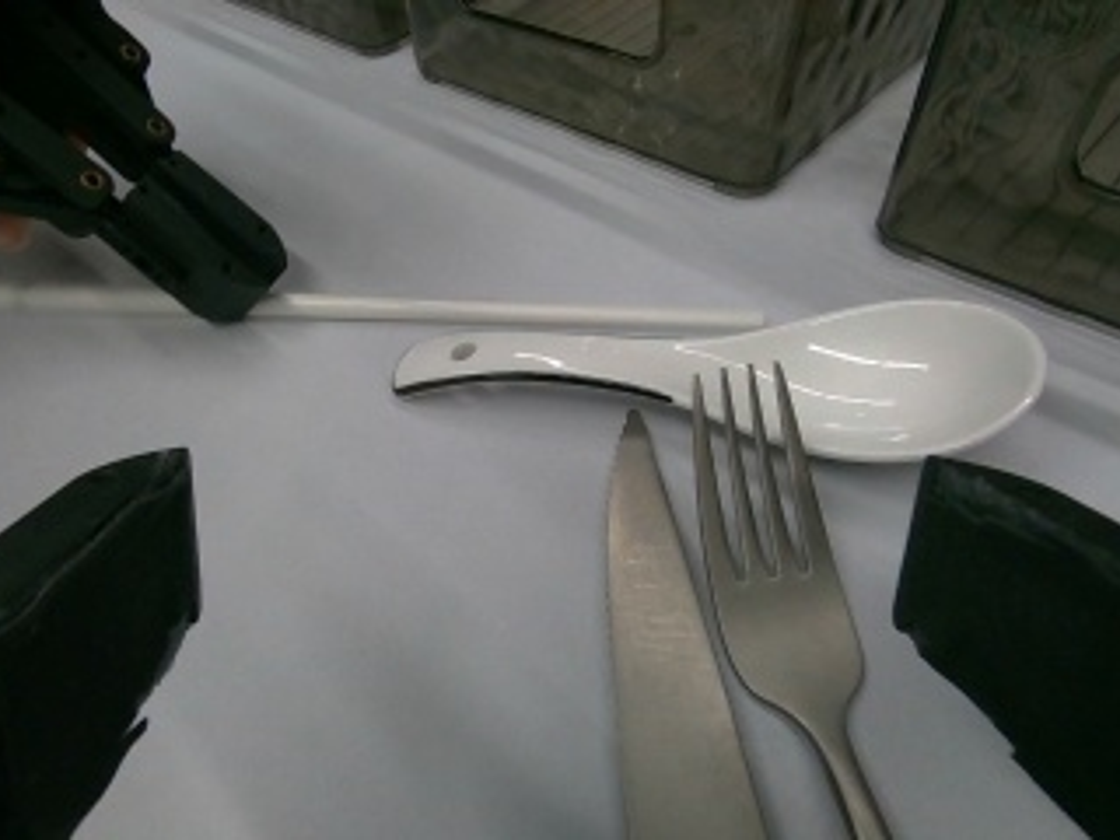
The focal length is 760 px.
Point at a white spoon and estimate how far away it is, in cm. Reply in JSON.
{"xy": [915, 372], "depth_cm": 15.6}
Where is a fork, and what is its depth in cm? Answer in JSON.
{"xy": [792, 642], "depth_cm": 13.5}
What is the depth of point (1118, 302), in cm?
16.4
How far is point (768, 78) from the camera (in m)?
0.192
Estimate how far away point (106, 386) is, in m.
0.209
